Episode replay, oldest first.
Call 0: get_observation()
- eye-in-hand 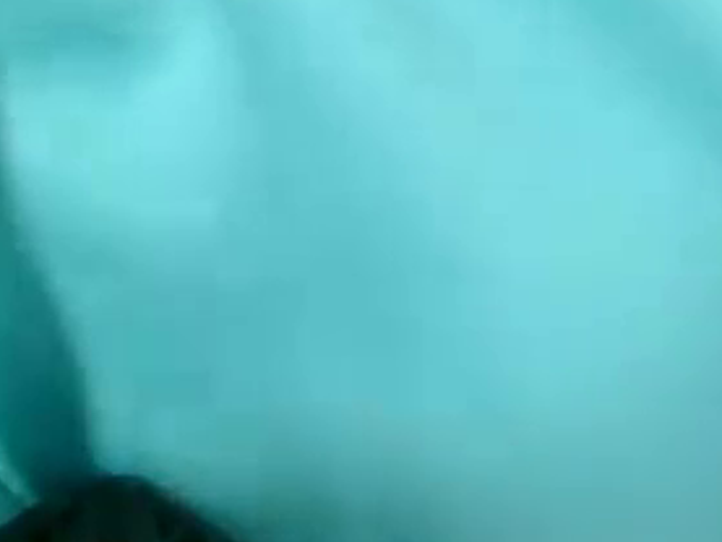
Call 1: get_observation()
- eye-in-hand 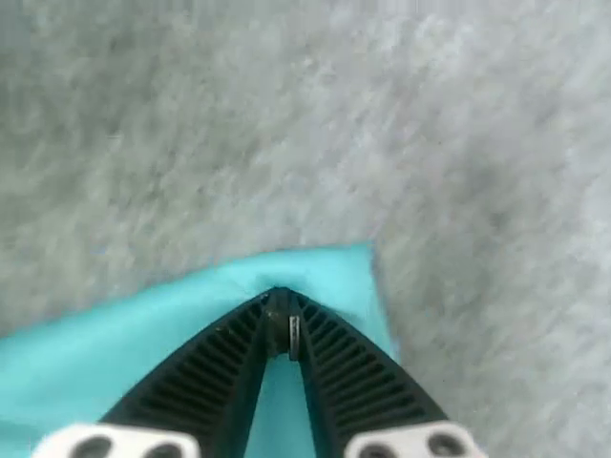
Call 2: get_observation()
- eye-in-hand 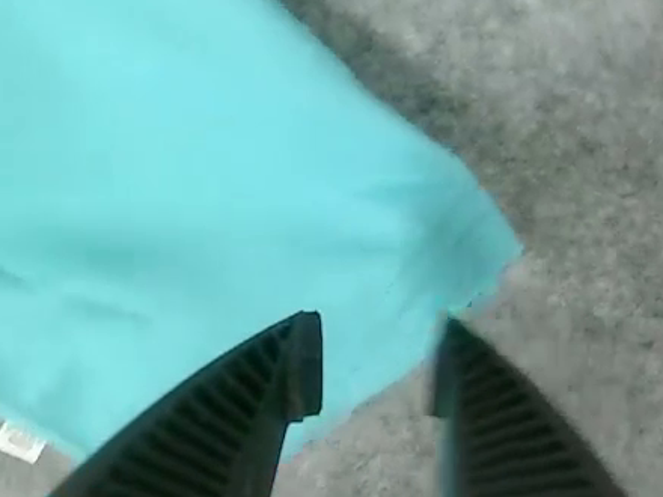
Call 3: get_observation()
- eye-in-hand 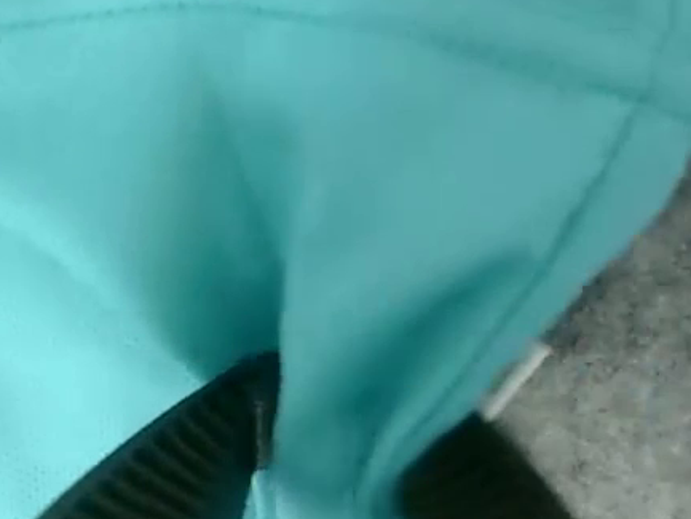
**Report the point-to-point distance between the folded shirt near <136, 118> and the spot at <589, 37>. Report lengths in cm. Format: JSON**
{"estimate_cm": 7.4}

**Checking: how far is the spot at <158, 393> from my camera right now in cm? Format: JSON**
{"estimate_cm": 13.5}

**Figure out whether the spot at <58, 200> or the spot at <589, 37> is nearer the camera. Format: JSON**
{"estimate": "spot at <589, 37>"}

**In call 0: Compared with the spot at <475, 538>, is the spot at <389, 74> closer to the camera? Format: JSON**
{"estimate": true}

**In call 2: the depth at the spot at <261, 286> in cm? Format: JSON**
{"estimate_cm": 20.2}

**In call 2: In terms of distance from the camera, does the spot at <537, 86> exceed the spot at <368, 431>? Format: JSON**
{"estimate": false}

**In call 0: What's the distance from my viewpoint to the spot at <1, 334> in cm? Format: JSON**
{"estimate_cm": 11.8}

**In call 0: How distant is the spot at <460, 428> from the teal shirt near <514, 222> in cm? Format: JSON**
{"estimate_cm": 2.4}

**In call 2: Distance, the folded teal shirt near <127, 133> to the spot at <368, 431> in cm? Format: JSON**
{"estimate_cm": 12.0}

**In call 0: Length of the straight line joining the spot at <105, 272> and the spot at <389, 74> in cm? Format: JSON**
{"estimate_cm": 3.4}

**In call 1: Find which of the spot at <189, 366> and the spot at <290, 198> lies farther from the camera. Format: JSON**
{"estimate": "spot at <290, 198>"}

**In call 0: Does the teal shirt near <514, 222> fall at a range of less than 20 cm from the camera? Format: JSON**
{"estimate": true}

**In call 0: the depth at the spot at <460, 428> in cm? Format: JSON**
{"estimate_cm": 12.5}

